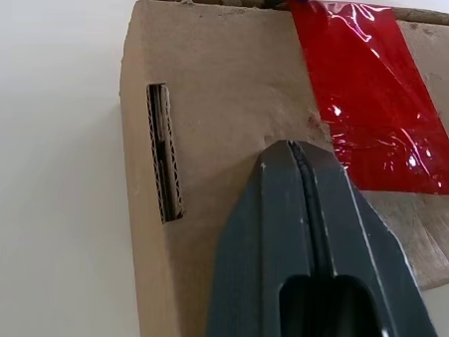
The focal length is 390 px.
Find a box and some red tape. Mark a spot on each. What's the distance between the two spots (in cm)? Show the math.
Box: at (217, 87), depth ≈ 10.3 cm
Red tape: at (391, 144), depth ≈ 11.6 cm
Gap in the image plane ≈ 5.2 cm
Depth gap = 11.6 − 10.3 = 1.3 cm
Straight-line distance = √(gap in the image plane² + depth gap²) = √(5.2² + 1.3²) = 5.4 cm
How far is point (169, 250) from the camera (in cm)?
8.1
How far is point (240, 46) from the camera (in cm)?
11.2
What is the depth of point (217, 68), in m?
0.106
